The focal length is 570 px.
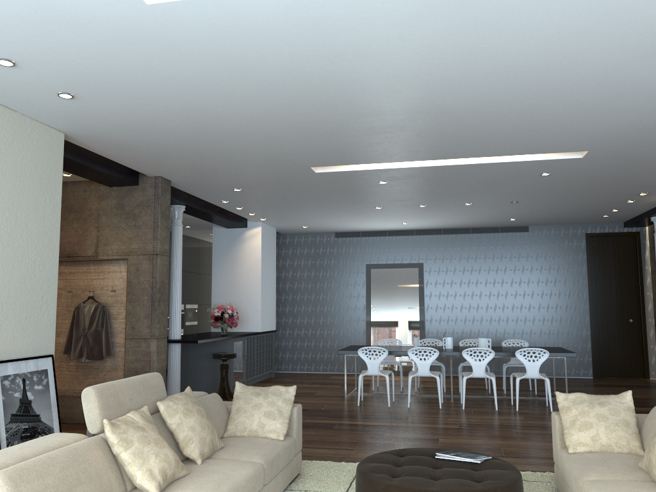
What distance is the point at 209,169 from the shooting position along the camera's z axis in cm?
665

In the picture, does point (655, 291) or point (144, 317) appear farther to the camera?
point (655, 291)

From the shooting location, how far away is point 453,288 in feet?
38.2

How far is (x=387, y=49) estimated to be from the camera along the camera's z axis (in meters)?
3.57

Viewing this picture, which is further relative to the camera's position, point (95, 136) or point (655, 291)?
point (655, 291)

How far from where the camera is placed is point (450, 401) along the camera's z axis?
829cm

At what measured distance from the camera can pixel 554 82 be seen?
4131 mm

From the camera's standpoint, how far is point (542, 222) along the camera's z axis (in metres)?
11.0

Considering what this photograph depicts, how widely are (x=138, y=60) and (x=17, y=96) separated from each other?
129cm

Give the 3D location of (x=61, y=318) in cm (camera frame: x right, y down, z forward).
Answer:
(-337, 92, 717)

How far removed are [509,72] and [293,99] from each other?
1.61m

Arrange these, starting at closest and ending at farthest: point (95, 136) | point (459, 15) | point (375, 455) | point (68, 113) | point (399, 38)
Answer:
point (459, 15) → point (399, 38) → point (375, 455) → point (68, 113) → point (95, 136)

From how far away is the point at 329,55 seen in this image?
3.66 m

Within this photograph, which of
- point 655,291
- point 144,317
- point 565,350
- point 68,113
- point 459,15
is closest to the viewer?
point 459,15

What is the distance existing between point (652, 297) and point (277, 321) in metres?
7.47

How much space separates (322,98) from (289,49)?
0.88m

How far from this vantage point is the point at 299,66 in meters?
3.83

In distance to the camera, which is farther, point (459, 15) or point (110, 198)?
point (110, 198)

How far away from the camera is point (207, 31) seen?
10.9ft

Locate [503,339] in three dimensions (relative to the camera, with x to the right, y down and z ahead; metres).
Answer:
(3.50, 1.87, 11.34)

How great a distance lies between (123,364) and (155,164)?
2.48 meters

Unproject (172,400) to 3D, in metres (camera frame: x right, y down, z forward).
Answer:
(-1.03, 1.02, 3.75)

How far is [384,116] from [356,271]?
24.4 ft
